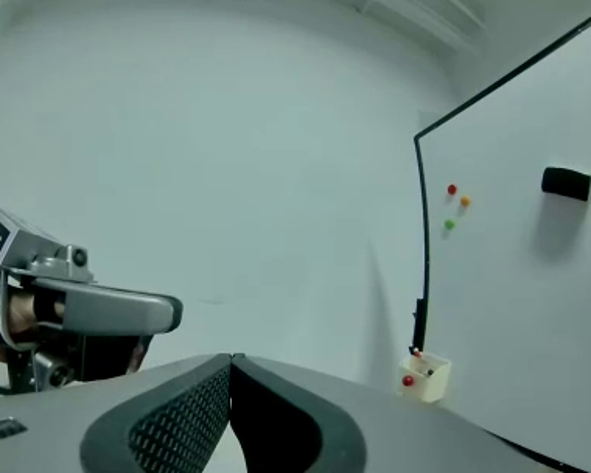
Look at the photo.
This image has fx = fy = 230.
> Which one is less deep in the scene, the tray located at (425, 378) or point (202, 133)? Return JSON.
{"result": "tray located at (425, 378)"}
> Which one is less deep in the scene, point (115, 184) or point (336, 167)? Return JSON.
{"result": "point (115, 184)"}
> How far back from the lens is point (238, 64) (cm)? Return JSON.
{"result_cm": 110}
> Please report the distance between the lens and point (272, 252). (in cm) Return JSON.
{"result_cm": 100}
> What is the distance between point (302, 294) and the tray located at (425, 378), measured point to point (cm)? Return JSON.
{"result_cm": 58}
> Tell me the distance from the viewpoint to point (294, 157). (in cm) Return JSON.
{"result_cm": 112}
